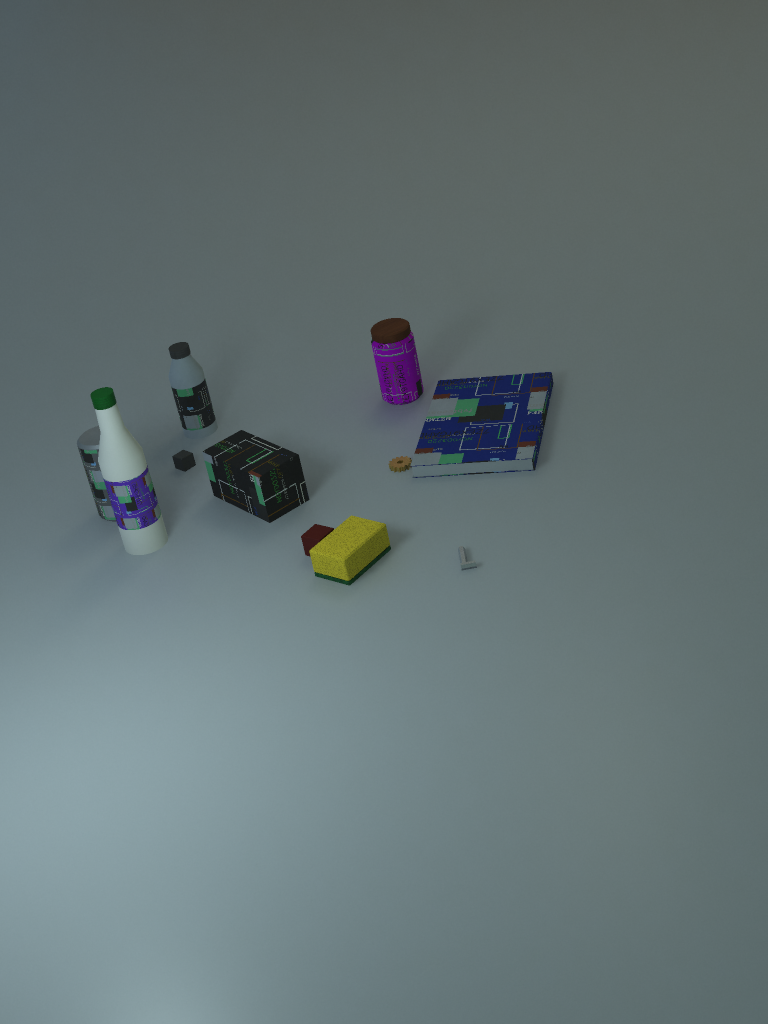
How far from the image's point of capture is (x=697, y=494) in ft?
7.071

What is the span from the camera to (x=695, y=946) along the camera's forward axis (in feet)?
4.977

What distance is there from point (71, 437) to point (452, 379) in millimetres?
597

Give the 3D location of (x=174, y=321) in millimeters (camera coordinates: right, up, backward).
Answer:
(-361, 328, -2929)

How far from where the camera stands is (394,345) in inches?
96.72

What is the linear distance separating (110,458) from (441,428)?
0.474 meters

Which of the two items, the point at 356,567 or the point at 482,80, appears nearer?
the point at 356,567

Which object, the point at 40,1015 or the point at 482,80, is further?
the point at 482,80

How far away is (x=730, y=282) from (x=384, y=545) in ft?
2.761

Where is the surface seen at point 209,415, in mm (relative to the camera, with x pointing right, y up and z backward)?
(-259, 143, -2529)

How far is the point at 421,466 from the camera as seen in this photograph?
7.581 feet

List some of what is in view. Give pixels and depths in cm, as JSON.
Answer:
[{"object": "book", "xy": [484, 425], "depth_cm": 237.1}, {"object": "gear", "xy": [400, 464], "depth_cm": 234.4}]

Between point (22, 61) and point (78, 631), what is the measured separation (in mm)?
2924

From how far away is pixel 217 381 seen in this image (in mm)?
2693

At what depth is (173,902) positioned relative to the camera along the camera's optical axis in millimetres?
1688

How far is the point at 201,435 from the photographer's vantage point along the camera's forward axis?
253.4 centimetres

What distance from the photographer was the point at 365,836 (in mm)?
1720

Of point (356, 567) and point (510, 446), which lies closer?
point (356, 567)
